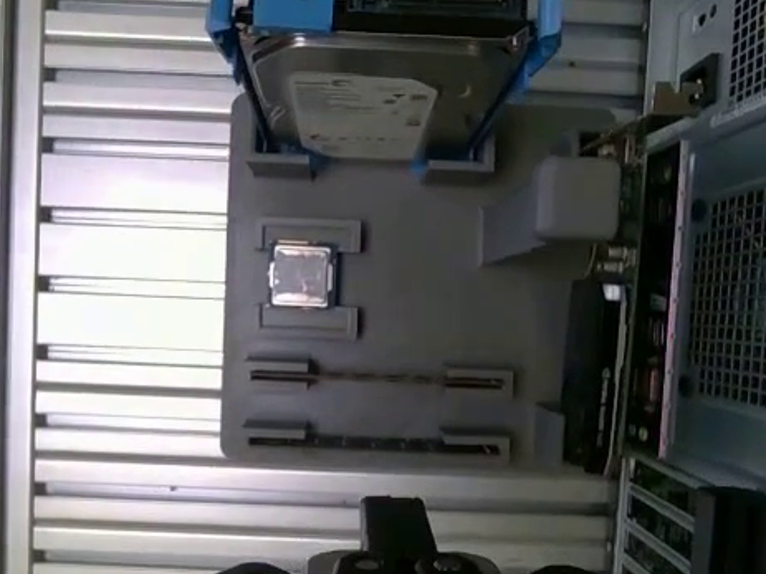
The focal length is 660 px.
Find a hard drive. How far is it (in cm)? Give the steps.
Pixel: (379, 93)
Opposite edges: (229, 58), (527, 82)
Apparent span = sqrt((527 - 229)^2 + (82 - 58)^2) = 299 px
Real span: about 11.0 cm
Distance = focal length * real span / apparent span = 660 * 11.0 / 299 = 24.3 cm
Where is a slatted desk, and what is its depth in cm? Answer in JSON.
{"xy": [116, 184], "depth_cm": 37.0}
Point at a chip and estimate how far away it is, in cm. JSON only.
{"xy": [300, 275], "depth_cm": 35.4}
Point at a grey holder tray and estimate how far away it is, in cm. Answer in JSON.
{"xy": [412, 267], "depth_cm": 36.5}
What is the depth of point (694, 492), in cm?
29.4
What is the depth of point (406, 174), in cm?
36.2
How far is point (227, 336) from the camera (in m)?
0.366
